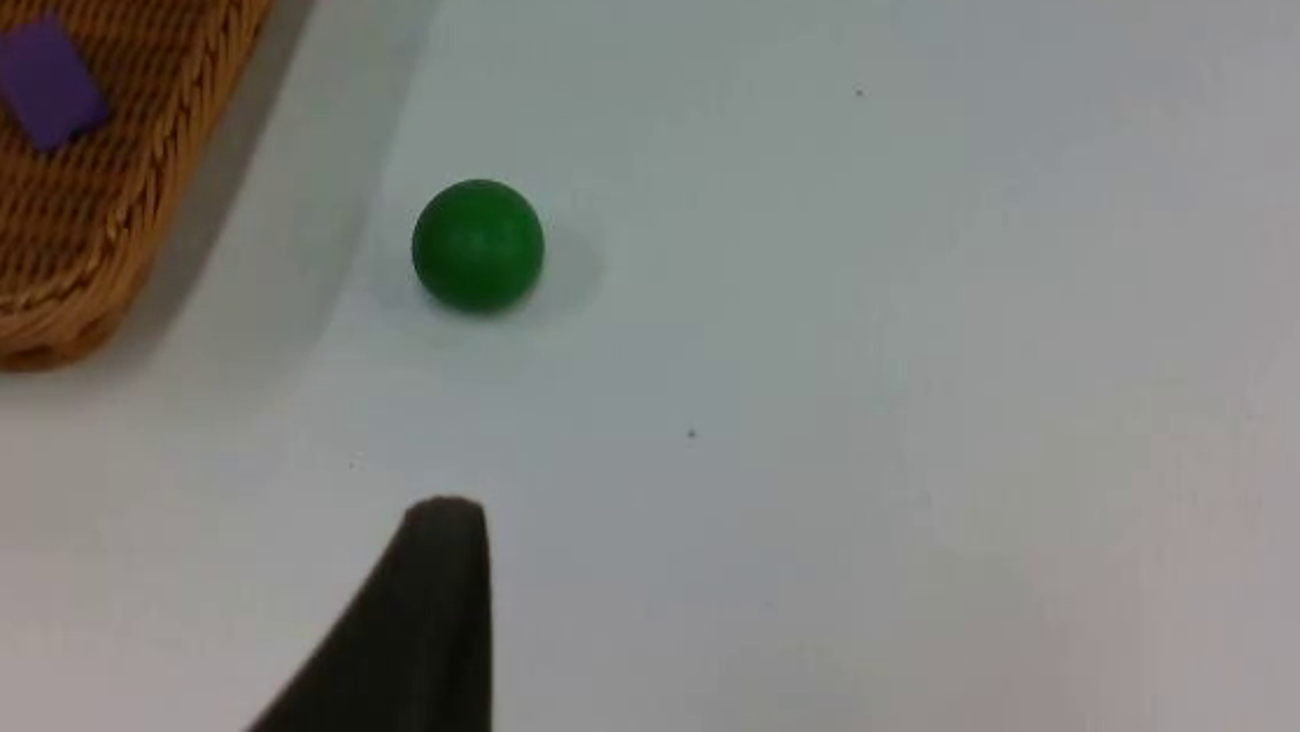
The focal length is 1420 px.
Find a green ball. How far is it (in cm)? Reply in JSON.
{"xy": [478, 236], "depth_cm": 45.5}
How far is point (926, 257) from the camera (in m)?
0.497
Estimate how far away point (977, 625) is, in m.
0.408
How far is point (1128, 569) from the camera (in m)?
0.420
